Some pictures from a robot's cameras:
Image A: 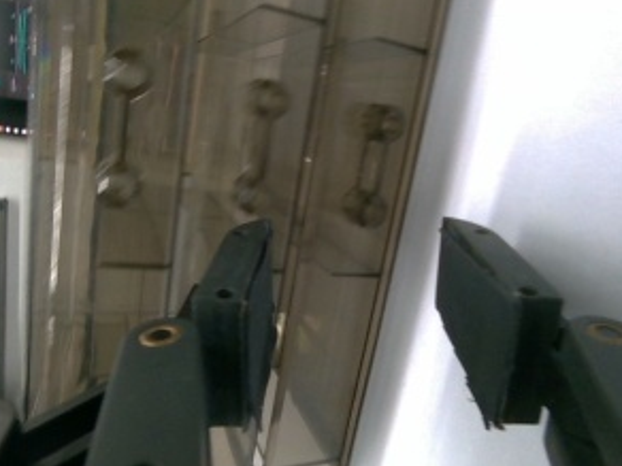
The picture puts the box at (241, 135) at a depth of 12 cm.
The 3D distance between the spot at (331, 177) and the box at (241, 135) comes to 3 cm.
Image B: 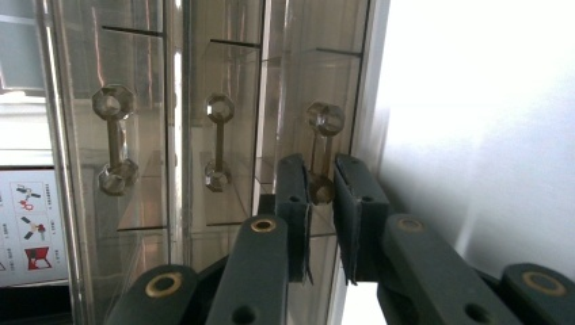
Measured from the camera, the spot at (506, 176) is 6 cm away.
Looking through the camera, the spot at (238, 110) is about 9 cm away.
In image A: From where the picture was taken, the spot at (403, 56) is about 14 cm away.
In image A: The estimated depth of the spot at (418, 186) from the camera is 14 cm.
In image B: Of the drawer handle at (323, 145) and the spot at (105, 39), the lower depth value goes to the spot at (105, 39).
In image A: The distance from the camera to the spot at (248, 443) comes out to 15 cm.
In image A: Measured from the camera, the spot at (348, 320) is 15 cm away.
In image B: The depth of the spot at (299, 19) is 9 cm.
